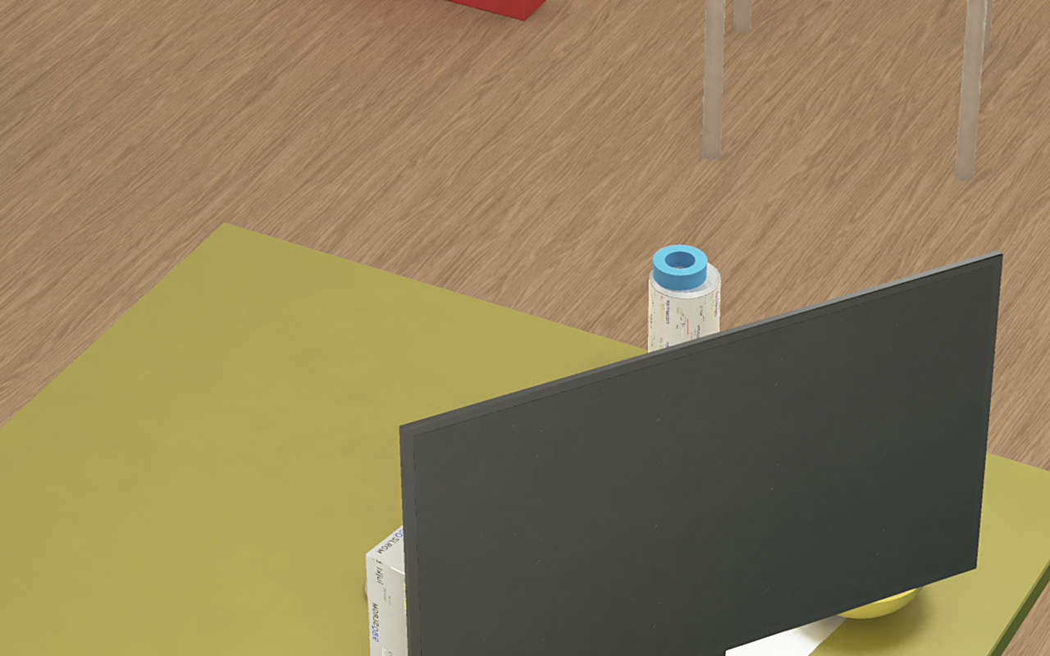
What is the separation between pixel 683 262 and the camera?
3.603m

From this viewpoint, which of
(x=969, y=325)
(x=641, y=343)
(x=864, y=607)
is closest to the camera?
(x=969, y=325)

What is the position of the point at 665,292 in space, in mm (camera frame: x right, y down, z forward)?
(145, -37, 3572)

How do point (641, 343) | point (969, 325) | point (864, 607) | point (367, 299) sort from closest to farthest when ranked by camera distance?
point (969, 325) → point (864, 607) → point (367, 299) → point (641, 343)

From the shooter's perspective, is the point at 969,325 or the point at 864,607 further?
the point at 864,607

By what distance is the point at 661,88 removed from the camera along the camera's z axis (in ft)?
17.706

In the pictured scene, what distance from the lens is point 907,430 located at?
3108mm

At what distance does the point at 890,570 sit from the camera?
10.488 ft

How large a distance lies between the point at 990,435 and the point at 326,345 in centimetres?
125.1

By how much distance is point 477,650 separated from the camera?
3.015 metres

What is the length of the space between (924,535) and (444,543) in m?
0.509

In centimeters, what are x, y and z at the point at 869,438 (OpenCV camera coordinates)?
(30.7, 9.8, 309.2)

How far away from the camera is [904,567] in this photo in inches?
126.10

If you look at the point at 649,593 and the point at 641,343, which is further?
the point at 641,343

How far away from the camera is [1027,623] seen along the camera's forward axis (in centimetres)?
434.6

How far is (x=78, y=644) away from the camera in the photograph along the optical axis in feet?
10.983

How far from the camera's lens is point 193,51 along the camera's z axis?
18.056ft

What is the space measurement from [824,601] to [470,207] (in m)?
2.027

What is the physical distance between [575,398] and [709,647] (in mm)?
352

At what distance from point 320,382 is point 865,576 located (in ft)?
2.467

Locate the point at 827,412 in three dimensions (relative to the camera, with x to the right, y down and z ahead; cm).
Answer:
(26.6, 7.4, 305.0)

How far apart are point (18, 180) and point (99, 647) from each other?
77.24 inches

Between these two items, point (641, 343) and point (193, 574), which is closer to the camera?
point (193, 574)
